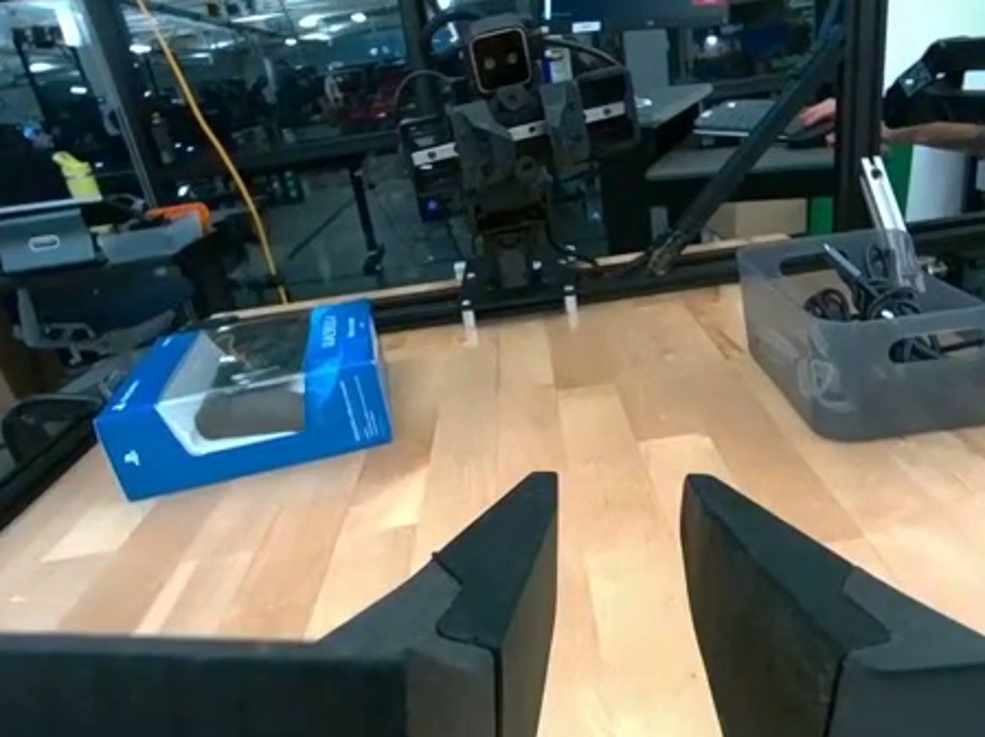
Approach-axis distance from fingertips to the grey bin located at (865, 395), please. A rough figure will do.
31 centimeters

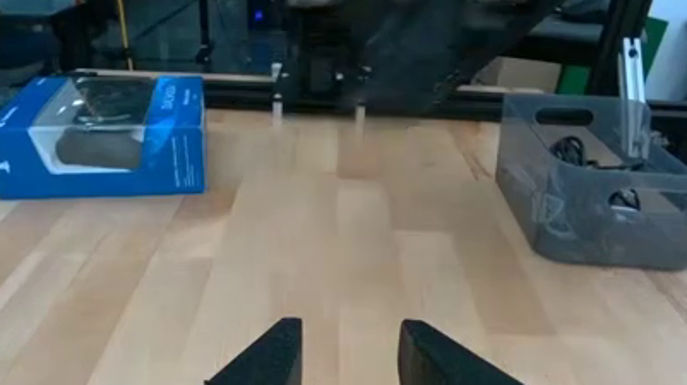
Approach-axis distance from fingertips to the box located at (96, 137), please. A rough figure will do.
40 centimeters

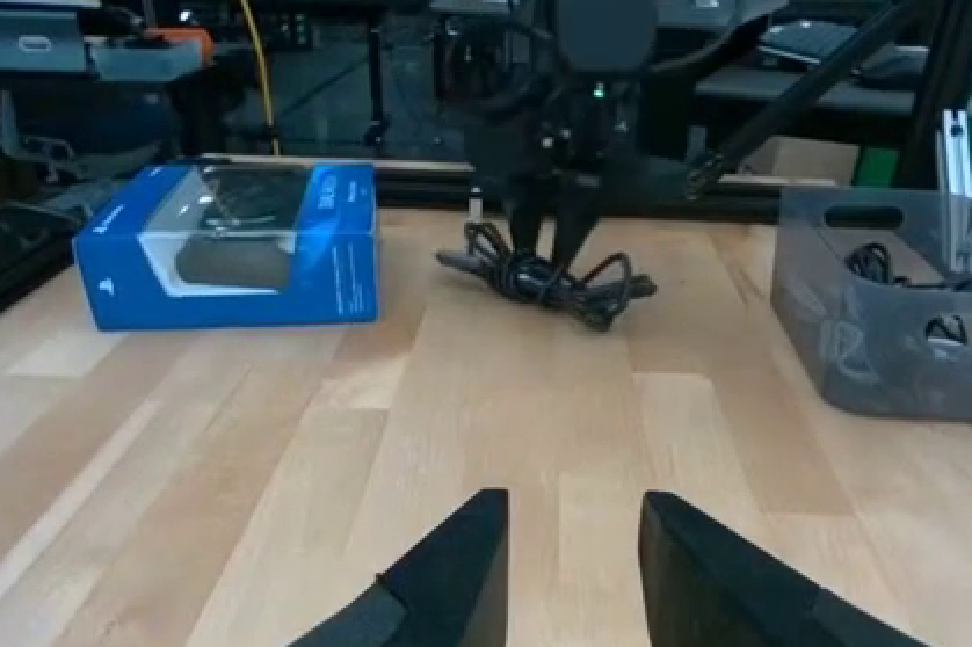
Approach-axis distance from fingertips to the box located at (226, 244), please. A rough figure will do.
39 centimeters

